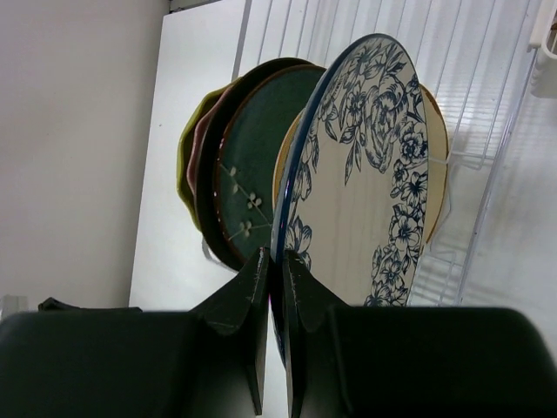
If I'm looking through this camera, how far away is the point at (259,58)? 55.2 cm
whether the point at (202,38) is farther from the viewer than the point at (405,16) yes
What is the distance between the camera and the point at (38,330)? 3.3 cm
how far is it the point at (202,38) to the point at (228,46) 8.4 cm
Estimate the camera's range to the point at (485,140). 34.7 cm
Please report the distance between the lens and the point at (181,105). 68.7 cm
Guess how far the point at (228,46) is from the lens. 60.2 cm
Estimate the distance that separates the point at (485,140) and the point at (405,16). 17.7 cm
